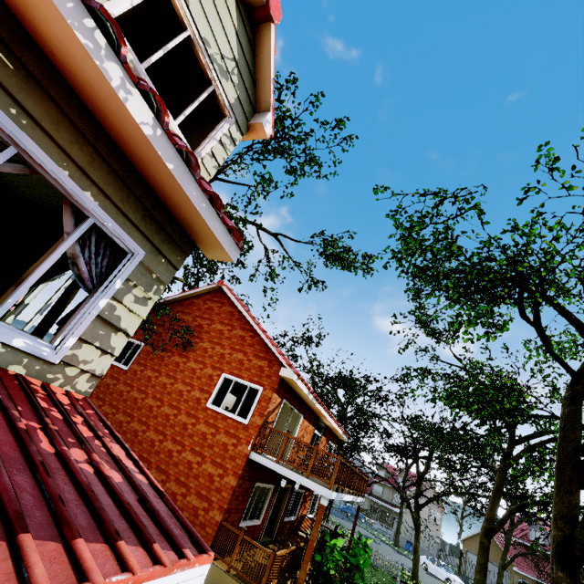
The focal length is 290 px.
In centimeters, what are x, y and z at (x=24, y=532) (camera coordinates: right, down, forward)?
(-112, 100, 122)

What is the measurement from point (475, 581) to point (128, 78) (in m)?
21.5

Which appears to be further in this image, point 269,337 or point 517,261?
point 269,337

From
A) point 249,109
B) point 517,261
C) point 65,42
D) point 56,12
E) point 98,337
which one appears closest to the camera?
point 56,12

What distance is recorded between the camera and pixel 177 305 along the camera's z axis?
15273 mm

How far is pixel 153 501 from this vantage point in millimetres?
2129

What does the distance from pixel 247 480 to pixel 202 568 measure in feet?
32.0

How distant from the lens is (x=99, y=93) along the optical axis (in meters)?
2.46

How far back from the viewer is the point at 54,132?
246cm

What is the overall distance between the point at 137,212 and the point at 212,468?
986cm

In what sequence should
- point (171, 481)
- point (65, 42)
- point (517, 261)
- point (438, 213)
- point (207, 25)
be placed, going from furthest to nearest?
point (171, 481) > point (438, 213) > point (517, 261) > point (207, 25) > point (65, 42)

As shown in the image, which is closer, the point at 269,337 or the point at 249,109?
the point at 249,109

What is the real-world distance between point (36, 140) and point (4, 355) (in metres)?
1.78

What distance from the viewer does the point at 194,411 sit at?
37.8 feet

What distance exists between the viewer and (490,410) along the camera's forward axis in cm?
981

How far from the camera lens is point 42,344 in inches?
105

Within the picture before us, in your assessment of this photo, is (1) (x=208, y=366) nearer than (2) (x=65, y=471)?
No

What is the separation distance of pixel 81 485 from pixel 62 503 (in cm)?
23

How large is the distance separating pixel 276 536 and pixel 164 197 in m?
16.2

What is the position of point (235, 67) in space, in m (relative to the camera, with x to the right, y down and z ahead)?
(-0.80, -3.18, 4.15)

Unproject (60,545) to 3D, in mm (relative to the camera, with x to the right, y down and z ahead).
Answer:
(-1037, 1135, 1309)

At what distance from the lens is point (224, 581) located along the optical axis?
8.25m

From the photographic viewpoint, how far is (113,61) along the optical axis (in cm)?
233
